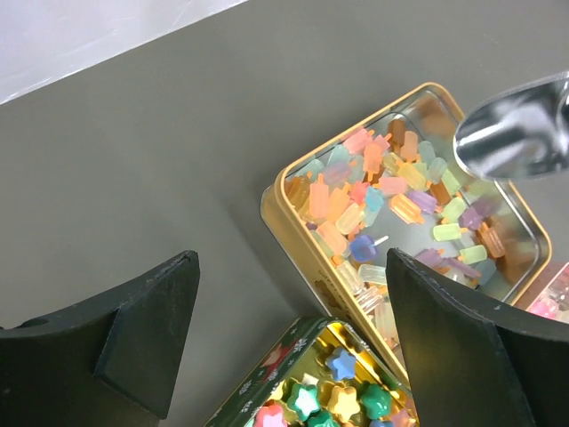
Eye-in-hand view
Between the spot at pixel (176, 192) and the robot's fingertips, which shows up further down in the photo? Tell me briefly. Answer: The robot's fingertips are further down in the photo.
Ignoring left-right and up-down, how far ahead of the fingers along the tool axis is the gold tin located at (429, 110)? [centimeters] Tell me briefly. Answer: Approx. 20.9 cm.
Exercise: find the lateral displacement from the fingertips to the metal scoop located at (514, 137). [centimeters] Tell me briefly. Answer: Just about 13.4 cm right.
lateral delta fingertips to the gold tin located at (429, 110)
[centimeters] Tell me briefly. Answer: It comes to 13.2 cm right.
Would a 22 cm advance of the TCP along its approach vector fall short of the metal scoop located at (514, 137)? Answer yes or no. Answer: no
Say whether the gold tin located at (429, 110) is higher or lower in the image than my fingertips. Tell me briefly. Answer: In the image, the gold tin located at (429, 110) appears higher than the fingertips.
